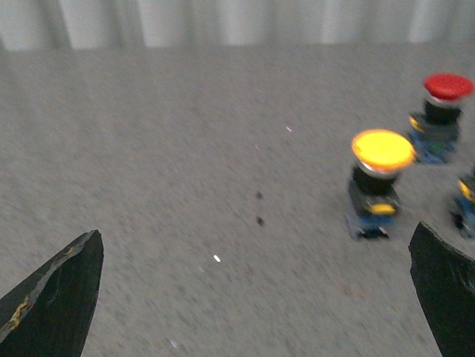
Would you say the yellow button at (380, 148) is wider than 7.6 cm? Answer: no
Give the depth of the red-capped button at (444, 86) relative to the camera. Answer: around 31.3 cm
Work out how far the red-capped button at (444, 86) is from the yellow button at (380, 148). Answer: around 12.2 cm
